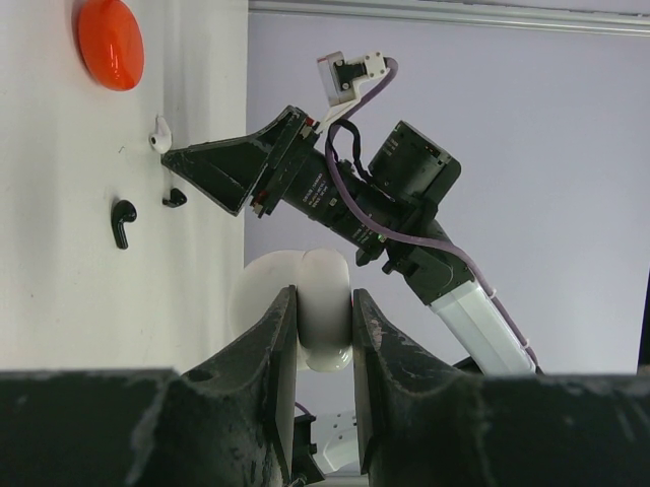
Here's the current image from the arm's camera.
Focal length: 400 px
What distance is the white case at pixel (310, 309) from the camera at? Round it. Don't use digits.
Five inches.

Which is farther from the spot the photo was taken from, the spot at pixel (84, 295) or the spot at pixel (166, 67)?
The spot at pixel (166, 67).

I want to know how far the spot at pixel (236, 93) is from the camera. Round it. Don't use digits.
Twenty-five inches.

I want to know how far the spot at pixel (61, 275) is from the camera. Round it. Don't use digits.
Eight inches.

